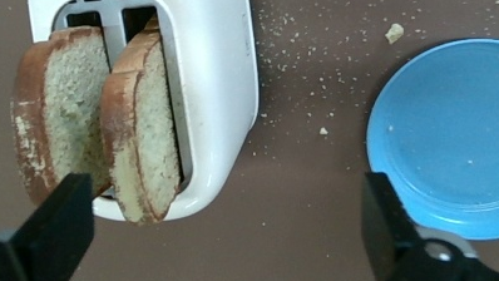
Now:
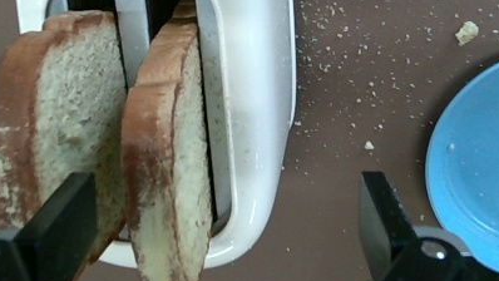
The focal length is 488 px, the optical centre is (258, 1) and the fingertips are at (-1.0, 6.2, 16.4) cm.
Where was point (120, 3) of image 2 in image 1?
[105, 20]
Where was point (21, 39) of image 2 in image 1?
[34, 46]
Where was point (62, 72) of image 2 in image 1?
[62, 67]
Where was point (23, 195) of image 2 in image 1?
[38, 145]
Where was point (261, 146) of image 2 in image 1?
[212, 120]
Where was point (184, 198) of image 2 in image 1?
[151, 155]
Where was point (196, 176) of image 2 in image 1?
[163, 143]
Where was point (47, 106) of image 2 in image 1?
[52, 89]
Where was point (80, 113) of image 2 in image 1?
[76, 96]
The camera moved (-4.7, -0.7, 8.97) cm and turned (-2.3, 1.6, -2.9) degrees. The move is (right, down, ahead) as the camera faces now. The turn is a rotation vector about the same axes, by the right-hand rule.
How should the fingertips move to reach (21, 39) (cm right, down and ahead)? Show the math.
Match in image 1: (34, 46)
Lens distortion: small
Without the rotation = (34, 46) rotated by (2.3, -1.6, 2.9) degrees = (16, 15)
Disparity in y = 15 − 39 = -24 px
Pixels from centre = 15 − 1 = 14 px
Depth = (focal length × move down − pixels from centre × move ahead) / disparity = (488 × (-0.7) − 14 × 8.97) / (-24) = (-341.6 − 125.58) / (-24) = -467.18 / (-24) = 19.5 cm
Right of the camera = (x − centre x) × depth / focal length = (21 − 258) × 19.5 / 488 = -9.5 cm
Down from the camera = (y − centre y) × depth / focal length = (39 − 1) × 19.5 / 488 = 1.5 cm
Offset = (right, down, depth) − fingertips = (-9.5, 1.5, 19.5) − (-1.0, 6.2, 16.4) = (-8.5, -4.7, 3.1) cm
Would closing now pinch that exact spot? no
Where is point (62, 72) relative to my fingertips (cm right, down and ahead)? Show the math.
Match in image 1: (62, 67)
Lens distortion: small
Without the rotation = (62, 67) rotated by (2.3, -1.6, 2.9) degrees = (44, 37)
Disparity in y = 37 − 72 = -35 px
Pixels from centre = 37 − 1 = 36 px
Depth = (focal length × move down − pixels from centre × move ahead) / disparity = (488 × (-0.7) − 36 × 8.97) / (-35) = (-341.6 − 322.92) / (-35) = -664.52 / (-35) = 19.0 cm
Right of the camera = (x − centre x) × depth / focal length = (62 − 258) × 19.0 / 488 = -7.6 cm
Down from the camera = (y − centre y) × depth / focal length = (72 − 1) × 19.0 / 488 = 2.8 cm
Offset = (right, down, depth) − fingertips = (-7.6, 2.8, 19.0) − (-1.0, 6.2, 16.4) = (-6.6, -3.4, 2.6) cm
Would closing now pinch that exact spot? no
